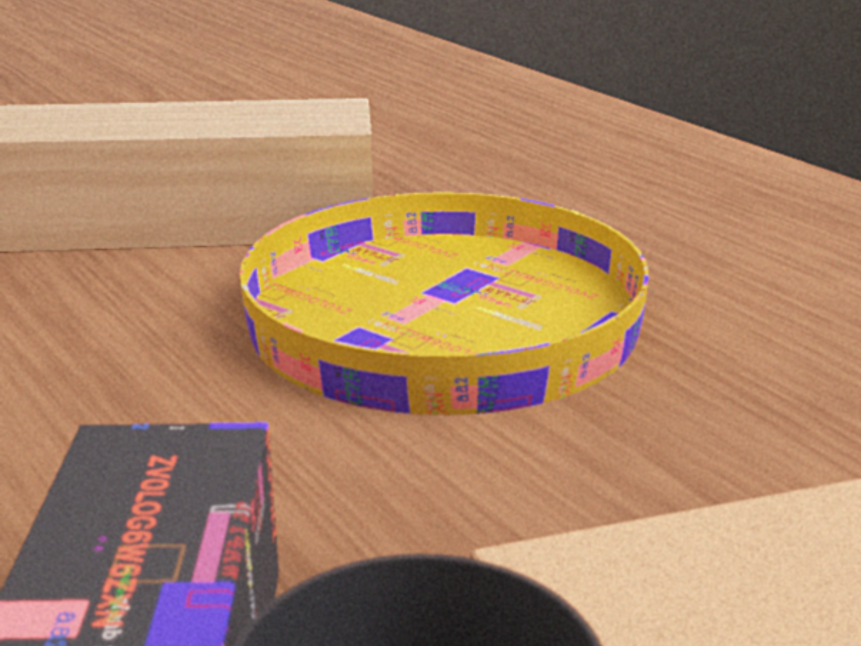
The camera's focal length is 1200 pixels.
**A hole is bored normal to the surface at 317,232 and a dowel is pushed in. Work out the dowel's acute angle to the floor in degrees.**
3

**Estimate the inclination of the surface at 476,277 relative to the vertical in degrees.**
90

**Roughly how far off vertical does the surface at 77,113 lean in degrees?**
90

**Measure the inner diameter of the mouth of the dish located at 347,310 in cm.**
14

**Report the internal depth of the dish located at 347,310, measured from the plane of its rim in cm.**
2

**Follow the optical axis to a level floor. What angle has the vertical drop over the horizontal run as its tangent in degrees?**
26

